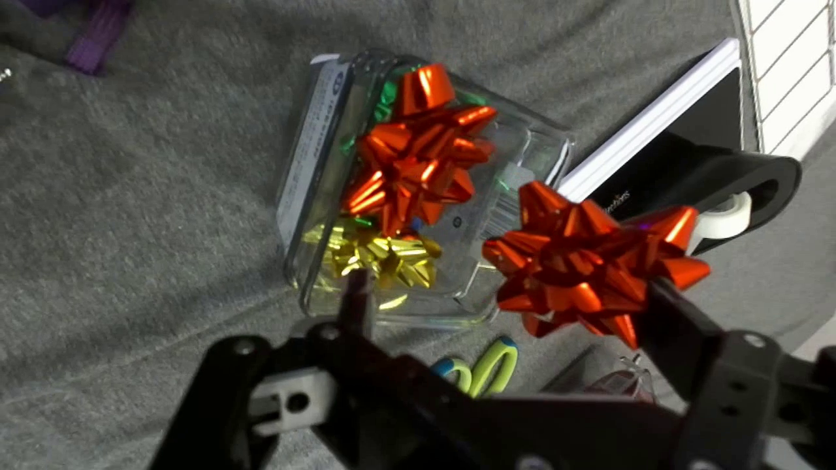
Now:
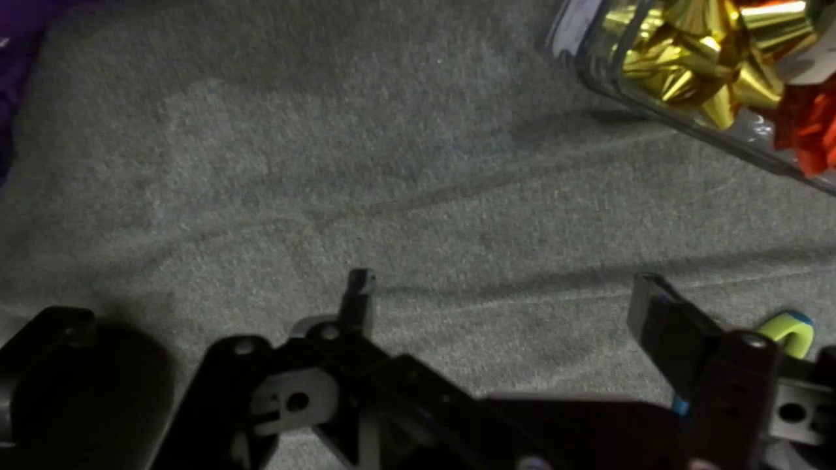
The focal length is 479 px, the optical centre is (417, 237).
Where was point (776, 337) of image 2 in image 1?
[496, 359]
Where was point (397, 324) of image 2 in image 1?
hidden
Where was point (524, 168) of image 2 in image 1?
[279, 293]
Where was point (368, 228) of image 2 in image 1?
[137, 375]
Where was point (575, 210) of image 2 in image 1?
hidden
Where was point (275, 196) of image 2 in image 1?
[22, 375]
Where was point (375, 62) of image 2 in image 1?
[112, 240]
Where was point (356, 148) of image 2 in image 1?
[109, 313]
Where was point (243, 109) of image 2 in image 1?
out of view
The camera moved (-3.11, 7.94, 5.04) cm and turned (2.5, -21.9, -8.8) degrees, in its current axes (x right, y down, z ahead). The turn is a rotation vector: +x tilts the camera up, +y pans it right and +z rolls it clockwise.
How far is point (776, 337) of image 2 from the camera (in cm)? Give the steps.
Same point in image 1: (496, 359)
Lens distortion: small
With the camera's turn undone = (496, 359) rotated by (-2.5, 21.9, 8.8) degrees = (683, 429)
Parallax in x = 683 − 776 = -93 px
Pixels from centre = 683 − 417 = 266 px
Depth = (focal length × move right − pixels from centre × move ahead) / parallax = (479 × (-3.11) − 266 × 5.04) / (-93) = (-1489.69 − 1340.64) / (-93) = -2830.33 / (-93) = 30.4 cm
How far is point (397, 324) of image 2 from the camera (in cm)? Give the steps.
Same point in image 1: hidden, so can't triangulate
Estimated depth ≈ 28.6 cm
